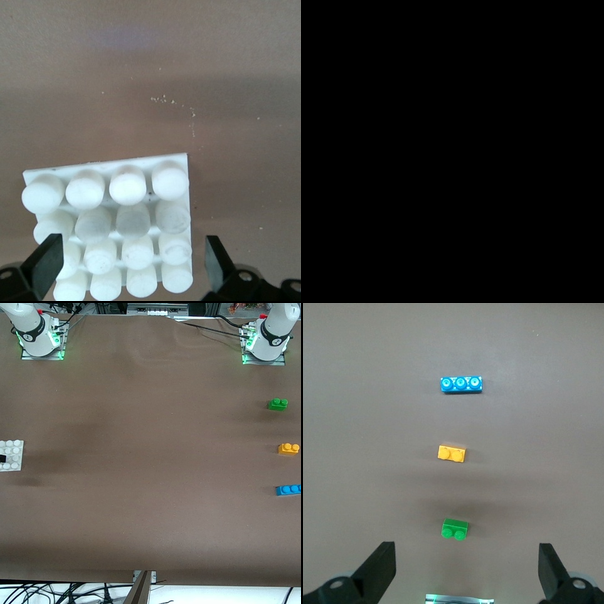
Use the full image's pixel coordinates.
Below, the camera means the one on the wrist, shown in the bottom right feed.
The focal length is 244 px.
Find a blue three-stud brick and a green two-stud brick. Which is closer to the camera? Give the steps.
Blue three-stud brick: pixel (460, 384), depth ≈ 54.8 cm
Green two-stud brick: pixel (456, 529), depth ≈ 61.4 cm
Comparison: 54.8 < 61.4
Closer: blue three-stud brick
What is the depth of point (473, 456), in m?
0.62
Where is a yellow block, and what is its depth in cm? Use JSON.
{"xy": [452, 453], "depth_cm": 57.7}
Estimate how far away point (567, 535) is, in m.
0.66
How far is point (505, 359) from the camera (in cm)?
58.1
